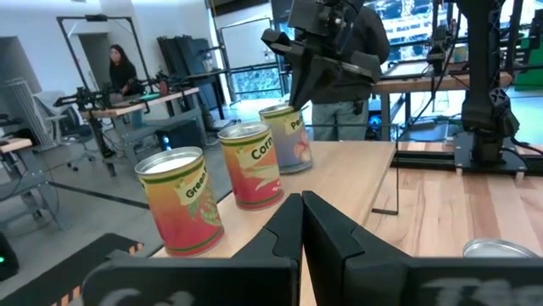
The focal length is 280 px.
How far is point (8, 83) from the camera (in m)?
3.566
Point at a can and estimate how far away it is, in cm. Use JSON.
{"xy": [172, 171], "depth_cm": 25.4}
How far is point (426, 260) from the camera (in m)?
0.035
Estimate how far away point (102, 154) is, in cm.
342.4
